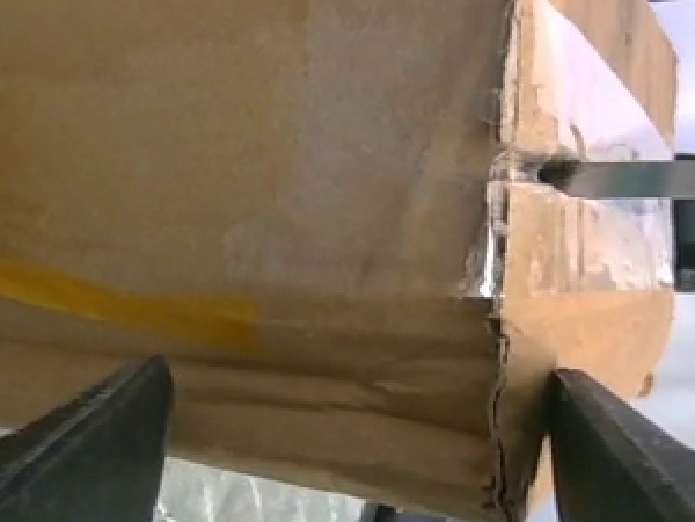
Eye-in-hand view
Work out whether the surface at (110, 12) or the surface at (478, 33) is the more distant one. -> the surface at (110, 12)
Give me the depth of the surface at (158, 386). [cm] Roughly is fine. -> approx. 14 cm
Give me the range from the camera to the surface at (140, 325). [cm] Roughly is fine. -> approx. 16 cm
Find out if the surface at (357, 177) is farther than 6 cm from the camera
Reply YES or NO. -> YES
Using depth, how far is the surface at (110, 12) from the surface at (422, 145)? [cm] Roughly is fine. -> approx. 6 cm
